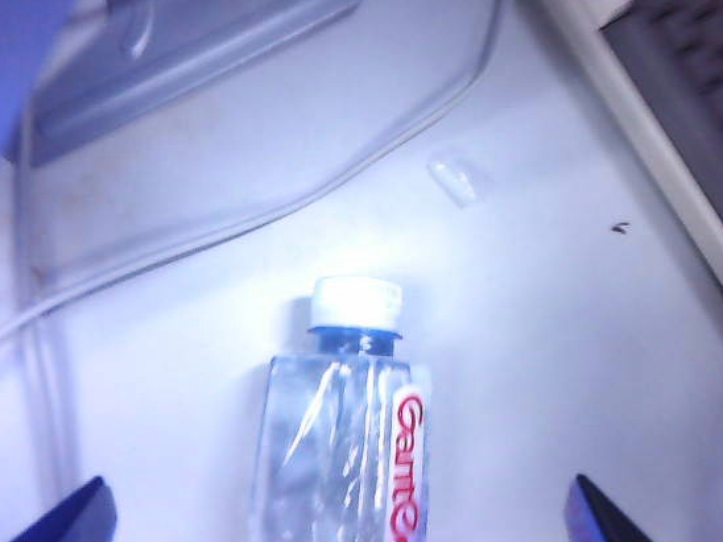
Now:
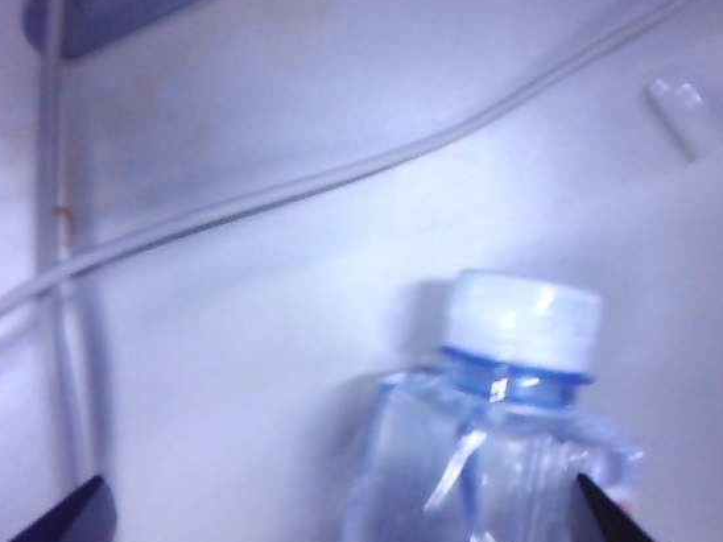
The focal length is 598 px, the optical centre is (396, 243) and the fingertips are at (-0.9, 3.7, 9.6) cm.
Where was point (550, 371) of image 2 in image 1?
[375, 330]
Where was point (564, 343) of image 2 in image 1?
[381, 313]
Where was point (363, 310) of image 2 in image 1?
[253, 321]
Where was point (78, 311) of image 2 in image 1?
[49, 339]
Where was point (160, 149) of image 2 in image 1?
[102, 221]
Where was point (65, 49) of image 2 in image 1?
[32, 161]
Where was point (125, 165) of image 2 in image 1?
[77, 234]
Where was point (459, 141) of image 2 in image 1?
[312, 204]
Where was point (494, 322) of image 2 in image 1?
[339, 305]
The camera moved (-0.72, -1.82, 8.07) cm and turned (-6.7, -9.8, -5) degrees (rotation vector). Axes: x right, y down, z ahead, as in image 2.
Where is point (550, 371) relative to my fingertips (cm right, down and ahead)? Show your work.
Match in image 1: (375, 330)
Lens distortion: small
Corrected for the turn = (375, 330) rotated by (6.7, 9.8, 5) degrees = (473, 262)
Parallax in y = 262 - 371 = -109 px
Pixels from centre = 262 - 243 = 19 px
Depth = (focal length · move down - pixels from centre · move ahead) / parallax = (598 · (-1.82) - 19 · 8.07) / (-109) = (-1088.36 - 153.33) / (-109) = -1241.69 / (-109) = 11.4 cm
Right of the camera = (x - centre x) · depth / focal length = (550 - 396) · 11.4 / 598 = 2.9 cm
Down from the camera = (y - centre y) · depth / focal length = (371 - 243) · 11.4 / 598 = 2.4 cm
Offset = (right, down, depth) - fingertips = (2.9, 2.4, 11.4) - (-0.9, 3.7, 9.6) = (3.8, -1.3, 1.8) cm
Between the fingers? no
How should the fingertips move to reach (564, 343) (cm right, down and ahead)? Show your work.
Match in image 1: (381, 313)
Lens distortion: small
Corrected for the turn = (381, 313) rotated by (6.7, 9.8, 5) degrees = (481, 246)
Parallax in y = 246 - 343 = -97 px
Pixels from centre = 246 - 243 = 3 px
Depth = (focal length · move down - pixels from centre · move ahead) / parallax = (598 · (-1.82) - 3 · 8.07) / (-97) = (-1088.36 - 24.21) / (-97) = -1112.57 / (-97) = 11.5 cm
Right of the camera = (x - centre x) · depth / focal length = (564 - 396) · 11.5 / 598 = 3.2 cm
Down from the camera = (y - centre y) · depth / focal length = (343 - 243) · 11.5 / 598 = 1.9 cm
Offset = (right, down, depth) - fingertips = (3.2, 1.9, 11.5) - (-0.9, 3.7, 9.6) = (4.1, -1.8, 1.9) cm
Between the fingers? no
